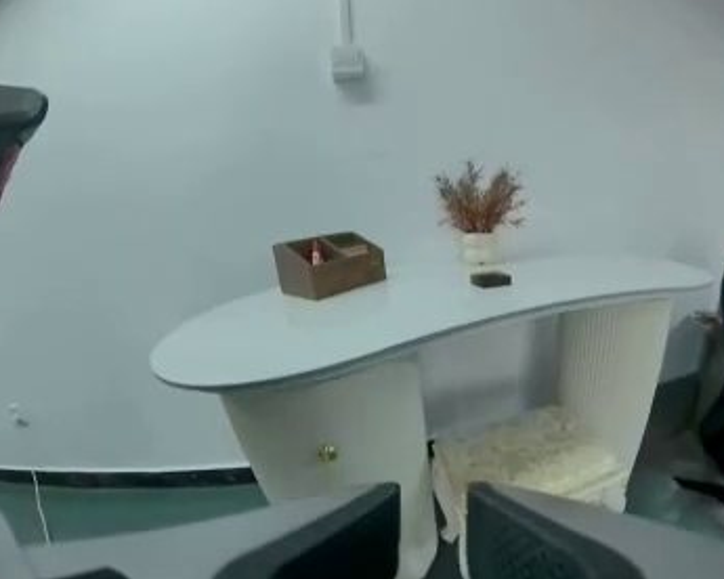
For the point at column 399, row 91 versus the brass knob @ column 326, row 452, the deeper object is the point at column 399, row 91.
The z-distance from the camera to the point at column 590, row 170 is 90.5 centimetres.
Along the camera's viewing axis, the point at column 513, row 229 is 95.7 centimetres out.
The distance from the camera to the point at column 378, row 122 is 88.6 centimetres.
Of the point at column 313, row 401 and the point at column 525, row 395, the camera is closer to the point at column 313, row 401.
